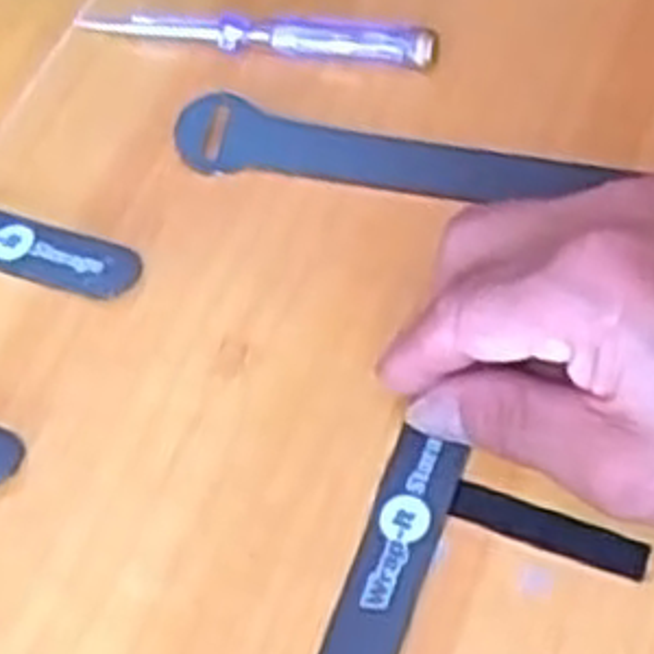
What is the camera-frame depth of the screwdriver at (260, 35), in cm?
45.7
